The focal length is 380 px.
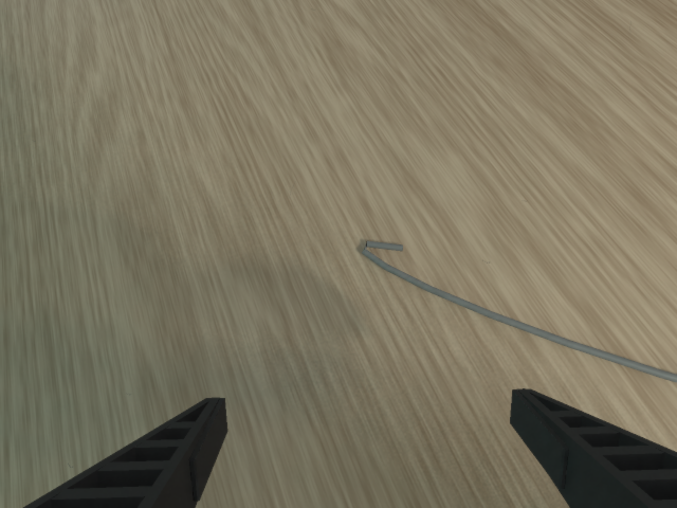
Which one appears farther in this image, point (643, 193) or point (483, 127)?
point (483, 127)

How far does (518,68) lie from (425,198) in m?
0.095

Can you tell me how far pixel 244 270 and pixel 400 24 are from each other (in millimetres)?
177

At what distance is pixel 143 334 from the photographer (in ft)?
0.593

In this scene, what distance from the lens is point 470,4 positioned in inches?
8.98

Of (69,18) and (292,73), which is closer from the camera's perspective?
(292,73)

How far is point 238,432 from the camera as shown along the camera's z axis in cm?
15.7

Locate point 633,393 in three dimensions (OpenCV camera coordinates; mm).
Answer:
(110, 52, 140)

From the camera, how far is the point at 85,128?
24.2cm

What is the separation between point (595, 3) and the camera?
213 millimetres

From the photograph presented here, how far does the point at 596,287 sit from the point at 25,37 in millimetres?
416

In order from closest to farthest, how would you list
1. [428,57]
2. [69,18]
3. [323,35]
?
[428,57] → [323,35] → [69,18]

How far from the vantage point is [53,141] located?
0.242 m

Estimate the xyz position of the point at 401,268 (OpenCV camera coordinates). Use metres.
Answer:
(0.029, 0.007, 0.173)

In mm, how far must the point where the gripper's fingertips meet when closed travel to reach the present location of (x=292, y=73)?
202

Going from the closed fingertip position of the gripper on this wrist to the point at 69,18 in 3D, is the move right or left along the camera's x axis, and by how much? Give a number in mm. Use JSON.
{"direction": "left", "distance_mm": 218}

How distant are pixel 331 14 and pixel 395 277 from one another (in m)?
0.185

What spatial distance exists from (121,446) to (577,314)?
0.200m

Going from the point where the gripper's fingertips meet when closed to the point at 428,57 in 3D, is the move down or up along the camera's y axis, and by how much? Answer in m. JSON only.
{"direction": "up", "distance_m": 0.158}

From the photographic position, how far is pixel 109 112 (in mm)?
244

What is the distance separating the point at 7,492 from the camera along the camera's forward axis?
16.3 centimetres

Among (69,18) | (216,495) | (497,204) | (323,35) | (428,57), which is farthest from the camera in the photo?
(69,18)

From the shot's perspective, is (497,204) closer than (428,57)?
Yes

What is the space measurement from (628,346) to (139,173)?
25.5 cm

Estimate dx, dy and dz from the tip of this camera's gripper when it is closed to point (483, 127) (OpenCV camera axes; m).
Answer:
(0.066, -0.110, 0.087)

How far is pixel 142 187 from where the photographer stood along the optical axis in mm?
215

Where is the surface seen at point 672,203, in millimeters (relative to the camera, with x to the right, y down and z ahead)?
(145, -22, 164)
